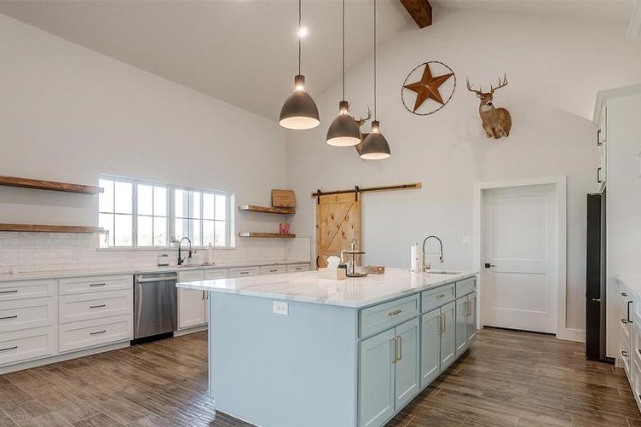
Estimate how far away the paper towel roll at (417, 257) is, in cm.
401.6
